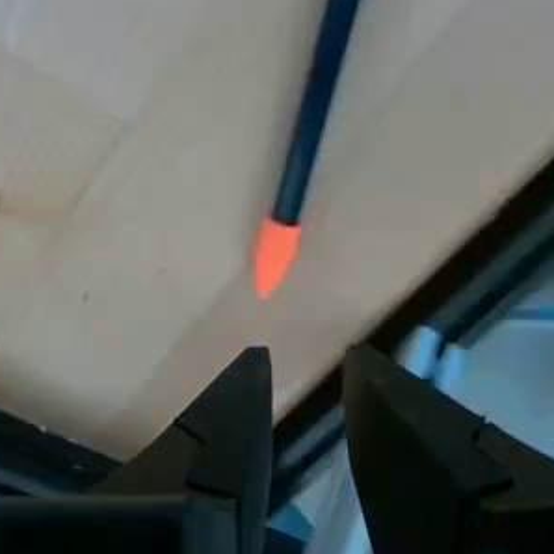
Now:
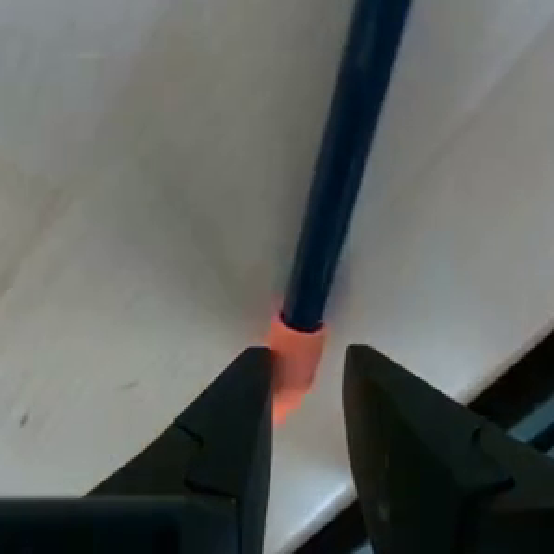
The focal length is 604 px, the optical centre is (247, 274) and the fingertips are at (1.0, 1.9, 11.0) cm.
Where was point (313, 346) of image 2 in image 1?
[293, 236]
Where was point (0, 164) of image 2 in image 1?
[87, 105]
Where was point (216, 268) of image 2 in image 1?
[226, 182]
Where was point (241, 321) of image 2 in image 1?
[243, 221]
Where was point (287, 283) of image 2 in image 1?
[275, 192]
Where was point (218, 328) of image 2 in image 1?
[226, 227]
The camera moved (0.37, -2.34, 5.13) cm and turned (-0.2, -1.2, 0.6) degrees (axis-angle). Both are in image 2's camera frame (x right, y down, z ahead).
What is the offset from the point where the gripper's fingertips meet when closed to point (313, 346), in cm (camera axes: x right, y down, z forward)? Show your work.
Match in image 1: (293, 236)
Lens distortion: small
Without the rotation = (293, 236) rotated by (0.2, 1.2, -0.6) degrees = (305, 233)
Parallax in y = 233 − 346 = -113 px
Pixels from centre = 233 − 274 = -41 px
Depth = (focal length × move down − pixels from centre × move ahead) ÷ parallax = (604 × (-2.34) − (-41) × 5.13) ÷ (-113) = (-1413.36 − (-210.33)) ÷ (-113) = -1203.03 ÷ (-113) = 10.6 cm
Right of the camera = (x − centre x) × depth ÷ focal length = (313 − 247) × 10.6 ÷ 604 = 1.2 cm
Down from the camera = (y − centre y) × depth ÷ focal length = (346 − 274) × 10.6 ÷ 604 = 1.3 cm
Offset = (right, down, depth) − fingertips = (1.2, 1.3, 10.6) − (1.0, 1.9, 11.0) = (0.2, -0.6, -0.4) cm
Between the fingers? yes
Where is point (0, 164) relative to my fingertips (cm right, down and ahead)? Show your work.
Match in image 1: (87, 105)
Lens distortion: small
Without the rotation = (87, 105) rotated by (0.2, 1.2, -0.6) degrees = (99, 105)
Parallax in x = 99 − 0 = 99 px
Pixels from centre = 99 − 247 = -148 px
Depth = (focal length × move right − pixels from centre × move ahead) ÷ parallax = (604 × 0.37 − (-148) × 5.13) ÷ 99 = (223.48 − (-759.24)) ÷ 99 = 982.72 ÷ 99 = 9.9 cm
Right of the camera = (x − centre x) × depth ÷ focal length = (0 − 247) × 9.9 ÷ 604 = -4.0 cm
Down from the camera = (y − centre y) × depth ÷ focal length = (164 − 274) × 9.9 ÷ 604 = -1.8 cm
Offset = (right, down, depth) − fingertips = (-4.0, -1.8, 9.9) − (1.0, 1.9, 11.0) = (-5.0, -3.7, -1.1) cm
Between the fingers? no
